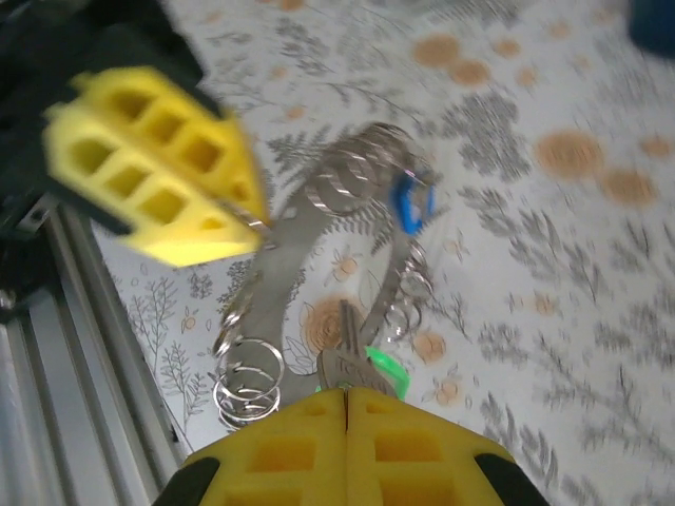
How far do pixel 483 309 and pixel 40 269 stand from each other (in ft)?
1.088

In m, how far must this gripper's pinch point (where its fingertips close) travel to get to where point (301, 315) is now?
0.172

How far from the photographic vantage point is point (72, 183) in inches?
4.43

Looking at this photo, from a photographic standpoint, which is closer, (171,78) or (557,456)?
(171,78)

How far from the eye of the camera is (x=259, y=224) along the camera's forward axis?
12.5cm

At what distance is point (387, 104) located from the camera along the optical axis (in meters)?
0.331

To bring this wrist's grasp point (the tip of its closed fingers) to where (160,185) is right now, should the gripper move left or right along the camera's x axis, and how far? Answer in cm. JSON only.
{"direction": "left", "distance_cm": 5.2}

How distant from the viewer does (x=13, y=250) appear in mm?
331

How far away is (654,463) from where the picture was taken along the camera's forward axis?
19.1 cm

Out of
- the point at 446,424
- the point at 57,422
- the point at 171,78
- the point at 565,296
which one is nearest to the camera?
the point at 446,424

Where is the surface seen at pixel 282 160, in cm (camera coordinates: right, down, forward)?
(-4.7, -7.3, 32.8)

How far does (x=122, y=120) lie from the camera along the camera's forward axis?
0.375 ft

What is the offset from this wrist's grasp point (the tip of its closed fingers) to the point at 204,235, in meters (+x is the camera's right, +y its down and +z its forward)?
(-0.041, -0.041, 0.028)

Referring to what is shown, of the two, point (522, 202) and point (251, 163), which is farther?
point (522, 202)

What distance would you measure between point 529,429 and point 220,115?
205 millimetres

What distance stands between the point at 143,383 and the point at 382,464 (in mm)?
257

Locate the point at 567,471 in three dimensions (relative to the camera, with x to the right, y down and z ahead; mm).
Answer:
(110, 106, 197)

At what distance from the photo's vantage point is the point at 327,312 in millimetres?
261

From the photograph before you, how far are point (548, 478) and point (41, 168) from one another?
0.792ft

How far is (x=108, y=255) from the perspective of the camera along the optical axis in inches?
12.63

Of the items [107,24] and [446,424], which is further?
[107,24]

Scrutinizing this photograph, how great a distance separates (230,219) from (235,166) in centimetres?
1.7

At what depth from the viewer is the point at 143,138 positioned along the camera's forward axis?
11.4 cm

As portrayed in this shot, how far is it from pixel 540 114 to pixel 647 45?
0.094 metres

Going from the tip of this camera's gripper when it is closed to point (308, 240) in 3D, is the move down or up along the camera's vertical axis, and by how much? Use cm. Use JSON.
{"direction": "up", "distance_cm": 4.0}

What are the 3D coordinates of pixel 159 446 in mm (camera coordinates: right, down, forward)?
(-113, 121, 254)

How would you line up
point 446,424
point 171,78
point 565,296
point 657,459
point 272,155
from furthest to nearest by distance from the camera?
point 272,155, point 565,296, point 657,459, point 171,78, point 446,424
